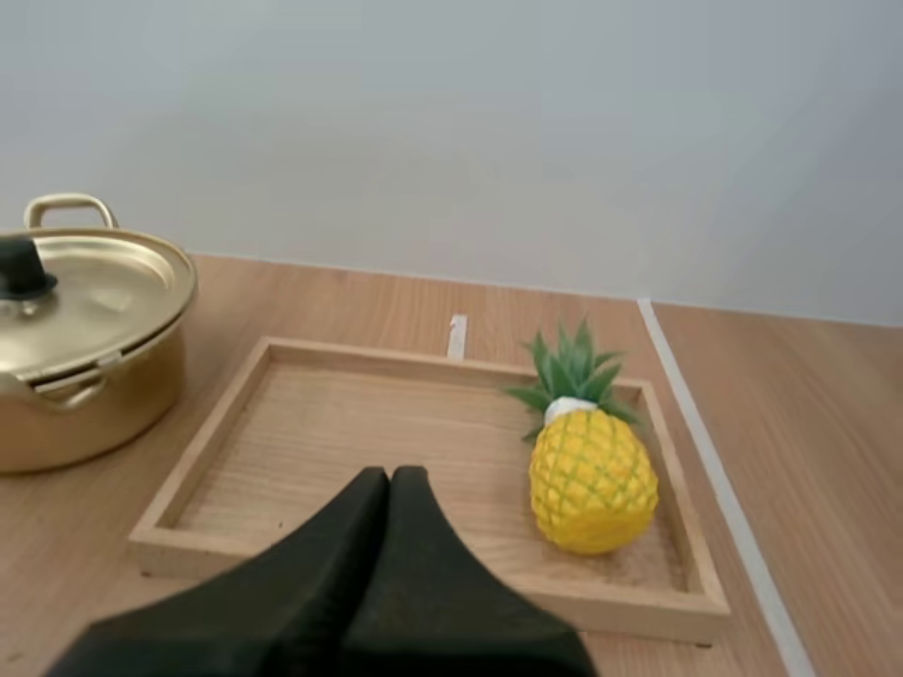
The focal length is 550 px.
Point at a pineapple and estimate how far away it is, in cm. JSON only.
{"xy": [594, 483], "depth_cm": 23.4}
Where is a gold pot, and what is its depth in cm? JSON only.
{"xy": [95, 299], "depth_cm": 29.9}
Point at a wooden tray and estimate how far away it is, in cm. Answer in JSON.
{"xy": [308, 412], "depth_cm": 33.1}
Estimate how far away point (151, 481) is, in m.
0.290
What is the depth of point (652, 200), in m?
0.443
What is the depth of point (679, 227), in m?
0.454
